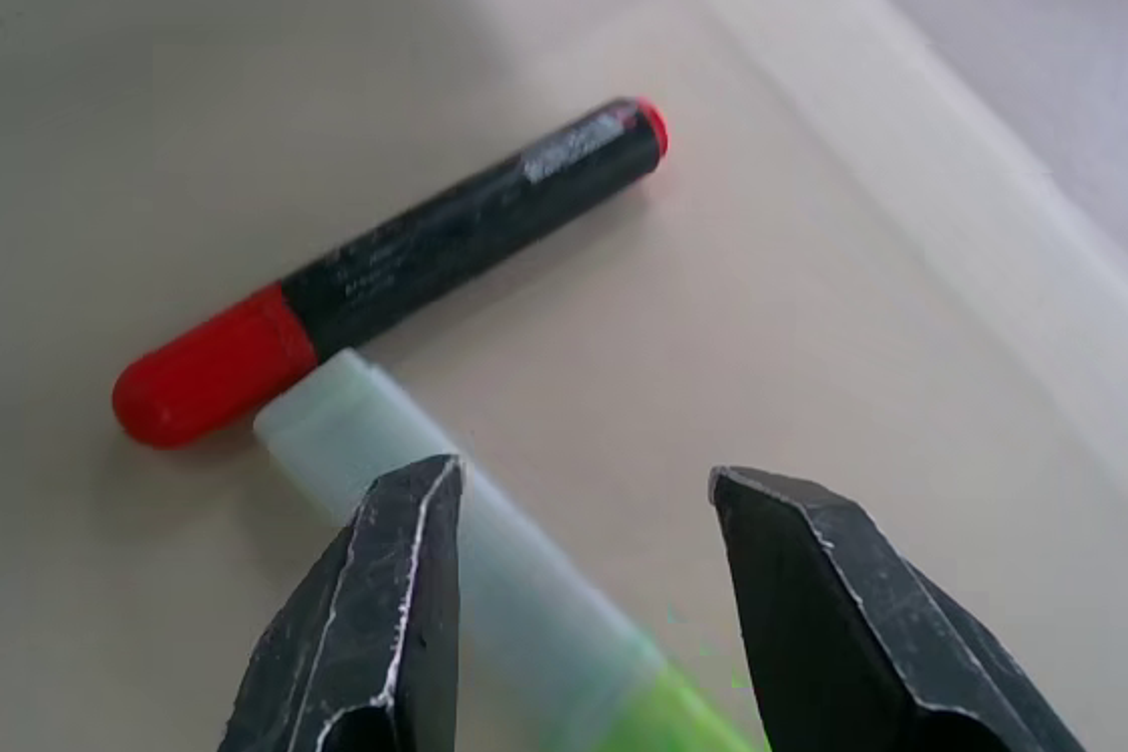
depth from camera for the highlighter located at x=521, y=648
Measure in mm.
116
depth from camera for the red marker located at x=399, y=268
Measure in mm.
140
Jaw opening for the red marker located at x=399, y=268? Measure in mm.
16
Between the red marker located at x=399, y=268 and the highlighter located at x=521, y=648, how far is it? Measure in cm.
6.8
